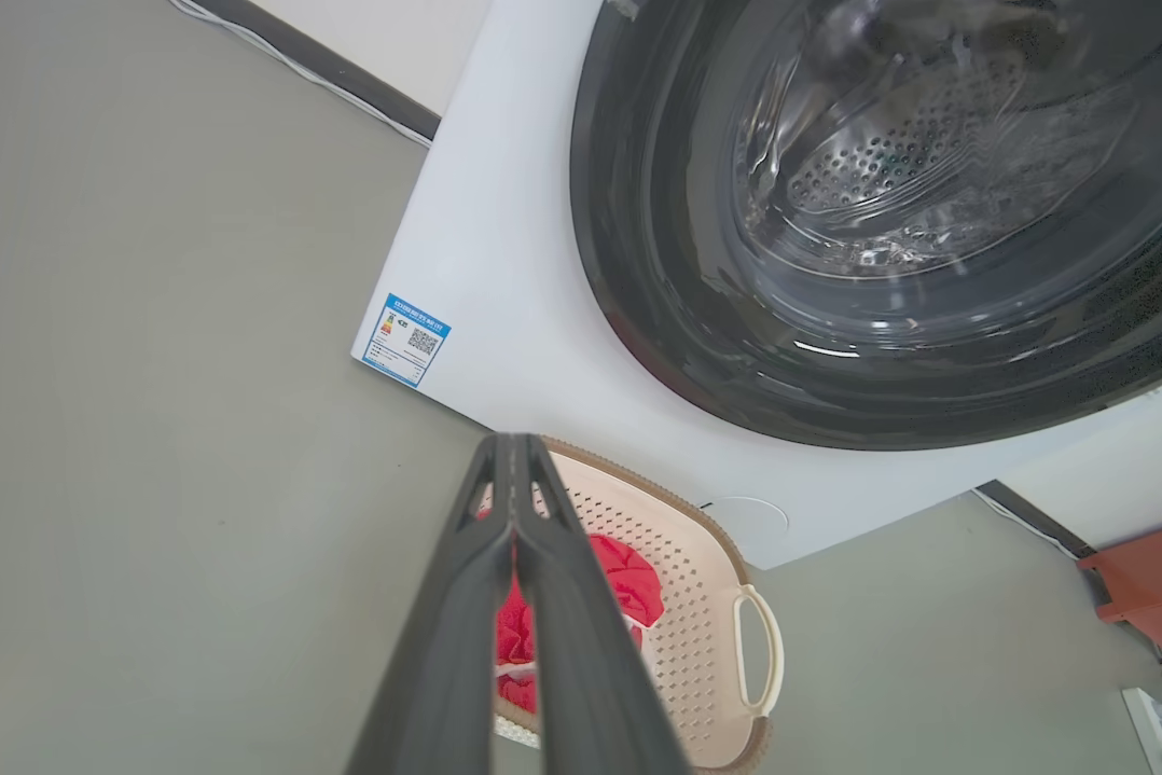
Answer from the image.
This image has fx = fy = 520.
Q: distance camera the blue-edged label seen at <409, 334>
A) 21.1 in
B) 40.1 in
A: A) 21.1 in
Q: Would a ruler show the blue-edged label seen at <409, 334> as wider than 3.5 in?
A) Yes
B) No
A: B) No
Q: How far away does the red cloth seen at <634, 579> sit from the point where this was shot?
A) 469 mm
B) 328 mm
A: A) 469 mm
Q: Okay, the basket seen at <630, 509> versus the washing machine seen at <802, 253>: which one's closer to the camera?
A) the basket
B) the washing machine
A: B) the washing machine
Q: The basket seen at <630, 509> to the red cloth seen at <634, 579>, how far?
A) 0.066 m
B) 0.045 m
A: A) 0.066 m
